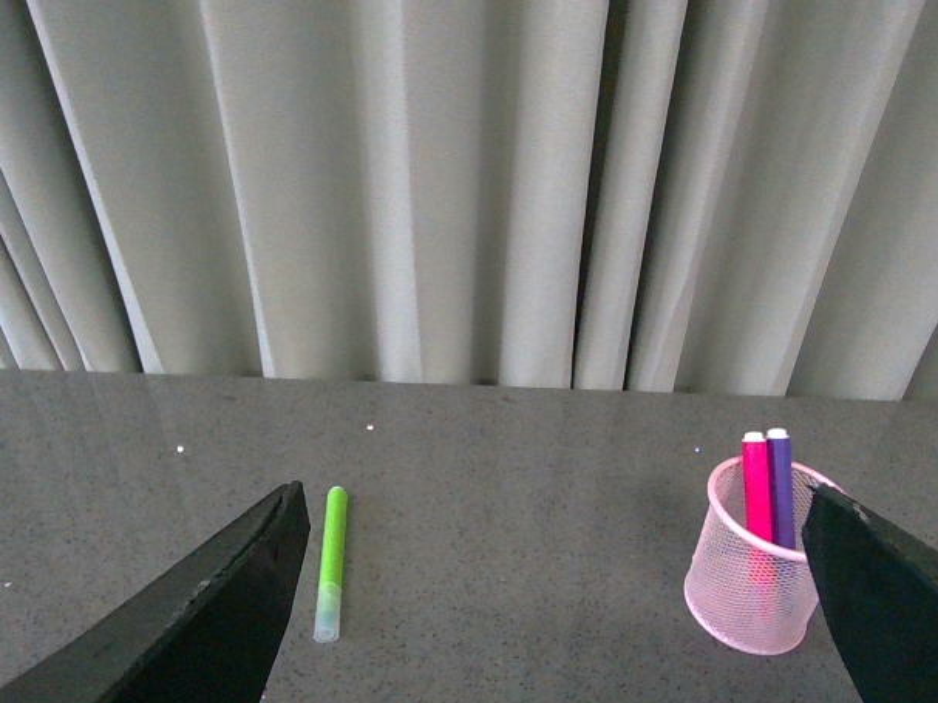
1. Where does the cup located at (756, 584) sit laterally compared with the fingertips? Answer in centimetres. Use signs: + is left.
-14.8
2. How much approach distance remains between the fingertips and the cup located at (756, 584)? Answer in centimetres.
17.9
3. vertical offset of the cup located at (756, 584) from the tool axis in the end effector's frame? Answer in centimetres. Positive means down.
+22.0
